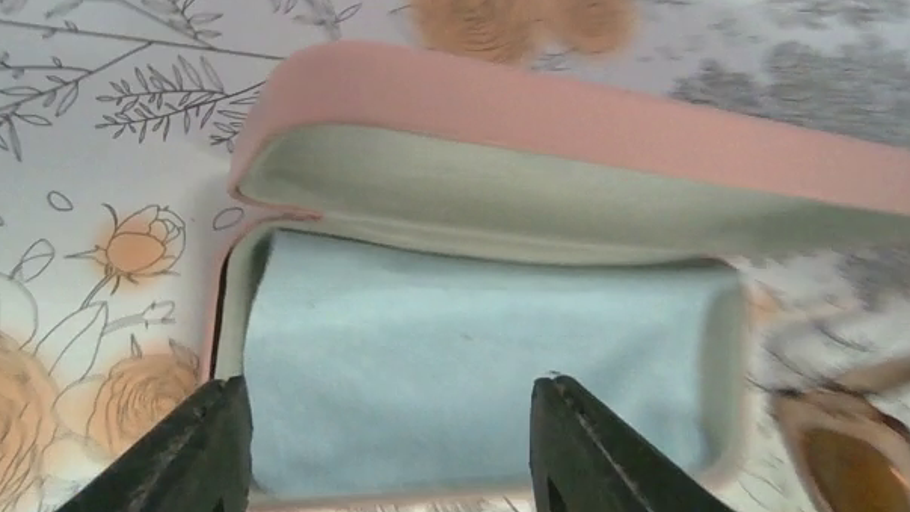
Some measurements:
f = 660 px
> Camera directions only: what left/right, up/down and forward/back move takes the lid at (451, 154) to the pink case at (412, 91)? Give it in inches.
left: 0.3 inches, up: 0.4 inches and back: 0.3 inches
> in terms of distance from the camera, is the pink case at (412, 91) farther or closer than the light-blue cloth at (403, 340)?
closer
